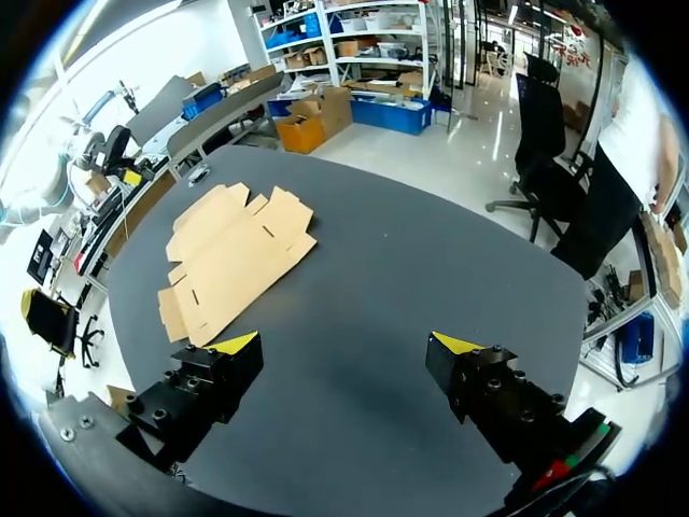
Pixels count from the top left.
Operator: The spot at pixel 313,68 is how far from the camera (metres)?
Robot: 2.067 m
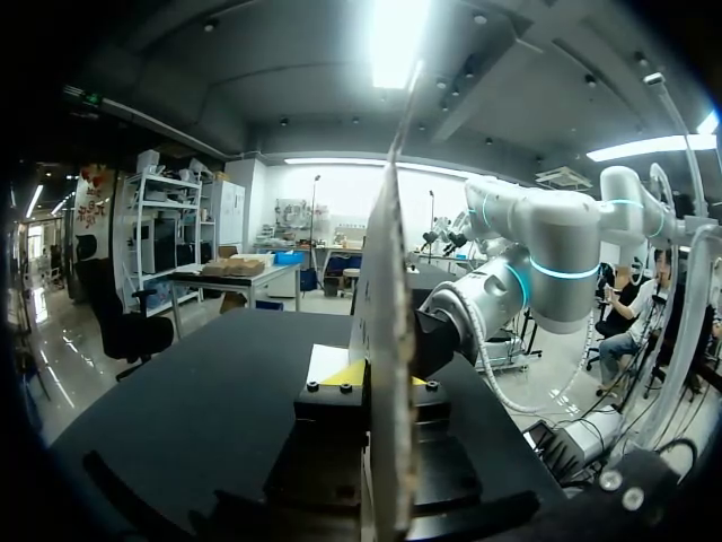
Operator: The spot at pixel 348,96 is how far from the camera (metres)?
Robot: 3.028 m
